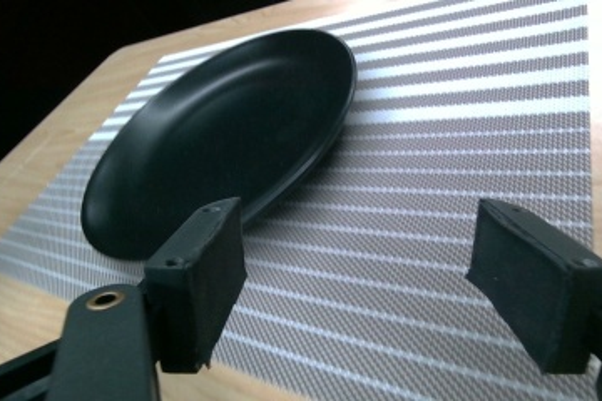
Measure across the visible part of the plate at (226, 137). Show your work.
Physical size ≈ 19.9 cm
Edges: (95, 248), (344, 43)
Apparent size = sqrt((344 - 95)^2 + (248 - 43)^2) = 323 px
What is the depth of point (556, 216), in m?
0.145
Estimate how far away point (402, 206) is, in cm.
17.8
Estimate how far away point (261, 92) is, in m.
0.283
